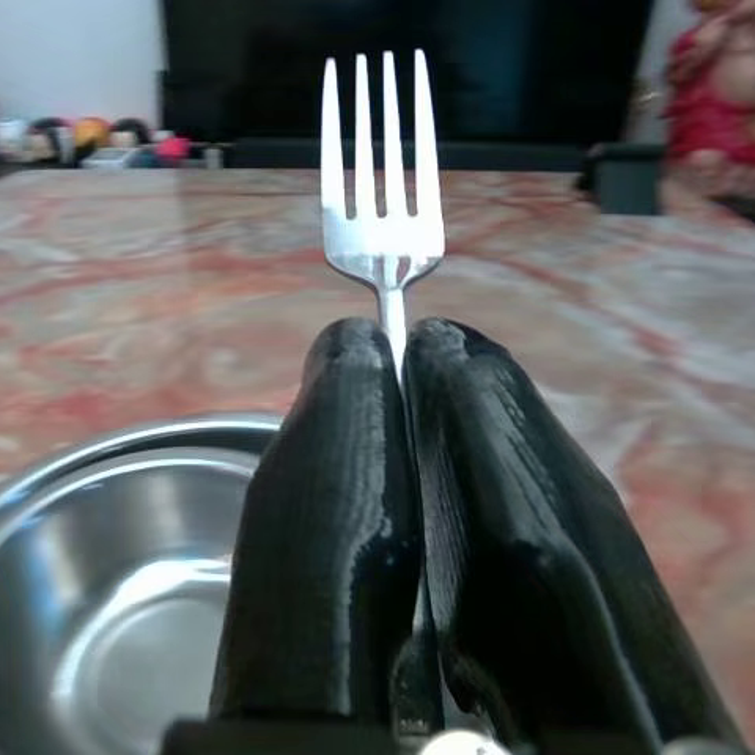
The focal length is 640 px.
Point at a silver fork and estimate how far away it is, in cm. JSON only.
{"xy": [390, 250], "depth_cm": 12.1}
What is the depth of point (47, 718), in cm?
17.6
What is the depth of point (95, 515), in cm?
21.5
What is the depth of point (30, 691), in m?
0.180
